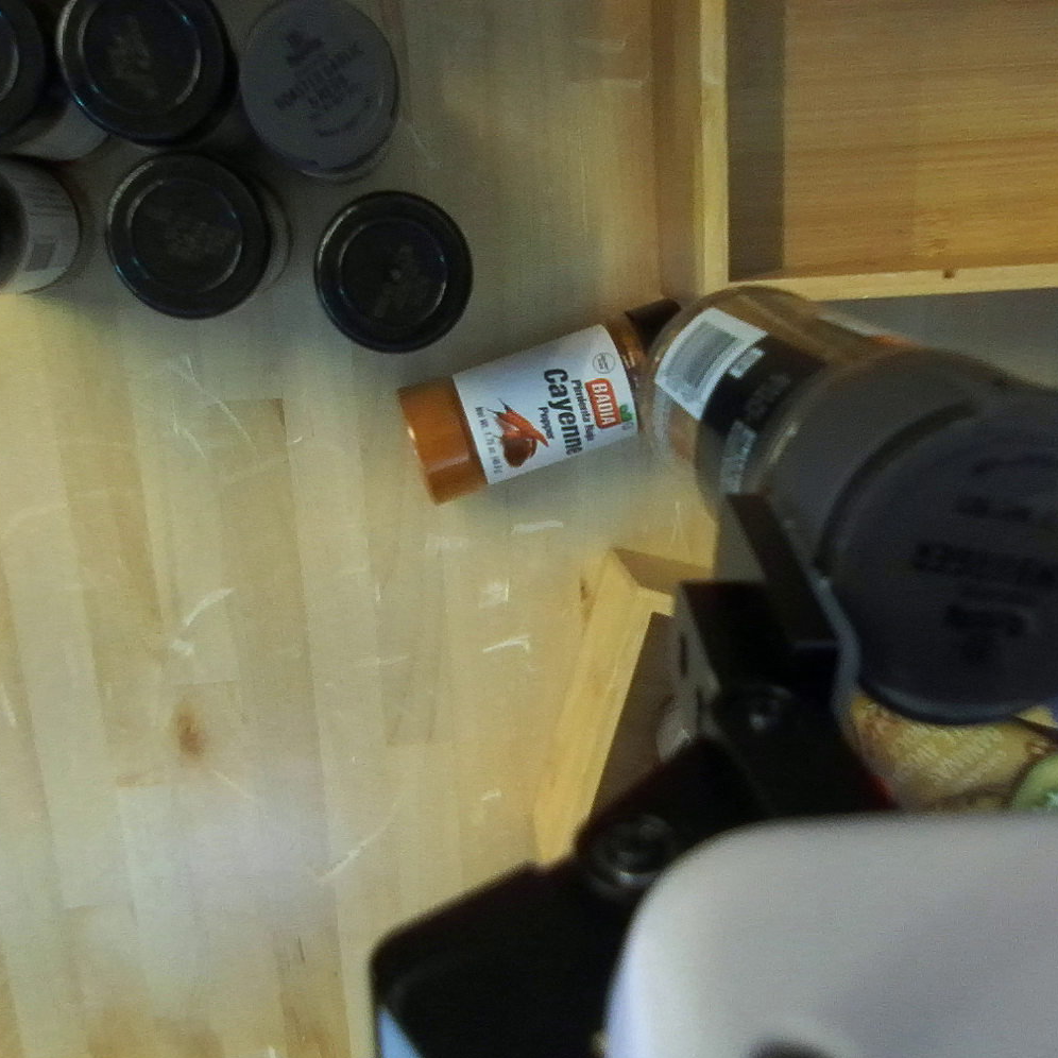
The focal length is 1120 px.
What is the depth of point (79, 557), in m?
0.43
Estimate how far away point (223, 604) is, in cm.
44.4
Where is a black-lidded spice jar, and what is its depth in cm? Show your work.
Location: (195, 221)
Endpoints: (113, 198), (274, 279)
Apparent span = √((274 − 113)² + (279 − 198)²) = 180 px
Real span ≈ 4.7 cm
Depth = focal length × real span / apparent span = 1120 × 4.7 / 180 = 29.2 cm
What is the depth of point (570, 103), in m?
0.41
